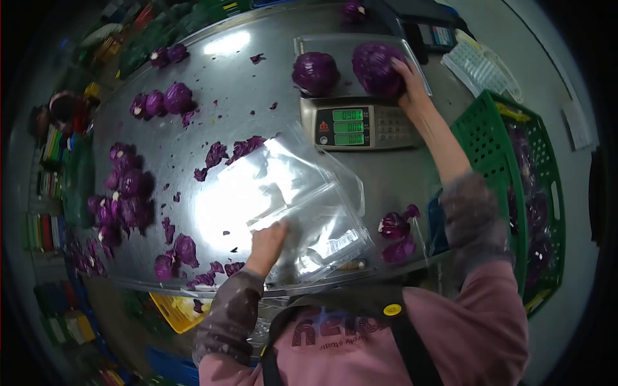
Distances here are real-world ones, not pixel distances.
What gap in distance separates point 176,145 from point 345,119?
0.543 metres

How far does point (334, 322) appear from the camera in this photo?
0.720ft

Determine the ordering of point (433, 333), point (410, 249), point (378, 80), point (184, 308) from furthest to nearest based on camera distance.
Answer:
point (184, 308) → point (410, 249) → point (378, 80) → point (433, 333)

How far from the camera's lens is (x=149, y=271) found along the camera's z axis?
0.532 m

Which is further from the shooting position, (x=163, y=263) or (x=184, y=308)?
(x=184, y=308)

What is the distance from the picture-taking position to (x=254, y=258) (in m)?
0.378

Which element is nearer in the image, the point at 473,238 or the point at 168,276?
the point at 473,238

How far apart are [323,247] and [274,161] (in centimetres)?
24.8

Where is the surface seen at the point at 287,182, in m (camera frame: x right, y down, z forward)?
(-0.038, -0.039, 0.500)

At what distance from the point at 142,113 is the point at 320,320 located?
2.901ft

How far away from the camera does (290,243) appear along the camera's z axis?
0.484 m

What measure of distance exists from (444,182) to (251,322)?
1.390 feet

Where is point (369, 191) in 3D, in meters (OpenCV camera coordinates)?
(0.167, -0.016, 0.477)

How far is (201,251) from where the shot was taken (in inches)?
20.21

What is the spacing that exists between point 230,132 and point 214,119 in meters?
0.085

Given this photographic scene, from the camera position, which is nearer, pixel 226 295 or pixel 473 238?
pixel 473 238

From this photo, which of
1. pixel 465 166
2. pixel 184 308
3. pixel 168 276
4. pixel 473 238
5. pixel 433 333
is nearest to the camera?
pixel 433 333

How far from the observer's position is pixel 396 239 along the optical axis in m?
0.453

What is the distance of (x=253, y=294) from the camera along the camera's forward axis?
32.0cm

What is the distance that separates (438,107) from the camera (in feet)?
1.899

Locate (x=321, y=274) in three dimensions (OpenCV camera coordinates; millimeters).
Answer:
(45, 190, 461)

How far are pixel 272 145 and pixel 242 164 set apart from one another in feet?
0.316

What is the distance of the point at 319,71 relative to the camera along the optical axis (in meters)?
0.320
